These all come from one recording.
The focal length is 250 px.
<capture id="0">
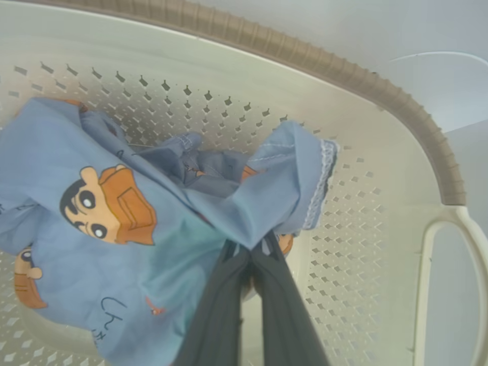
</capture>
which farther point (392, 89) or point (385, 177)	point (385, 177)
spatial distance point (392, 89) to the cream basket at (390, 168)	4.9cm
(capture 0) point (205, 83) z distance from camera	16.2cm
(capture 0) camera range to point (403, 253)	14.6cm
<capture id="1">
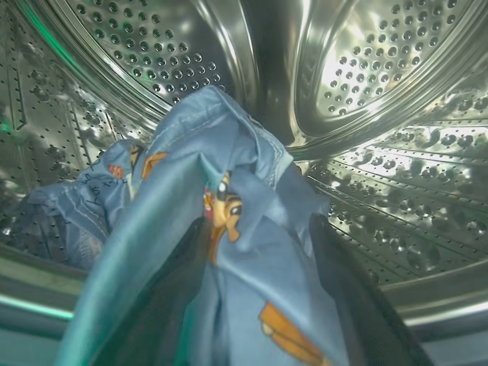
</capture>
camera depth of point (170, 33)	28.0cm
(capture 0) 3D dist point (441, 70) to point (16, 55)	28.9cm
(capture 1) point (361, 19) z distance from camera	24.0cm
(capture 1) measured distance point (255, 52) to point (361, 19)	11.1cm
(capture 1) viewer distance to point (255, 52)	27.0cm
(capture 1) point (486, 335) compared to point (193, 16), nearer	point (486, 335)
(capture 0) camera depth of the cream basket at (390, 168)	15.1cm
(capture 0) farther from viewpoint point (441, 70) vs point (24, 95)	point (441, 70)
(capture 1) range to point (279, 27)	25.0cm
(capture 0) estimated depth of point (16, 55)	13.8cm
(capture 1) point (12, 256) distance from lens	10.6cm
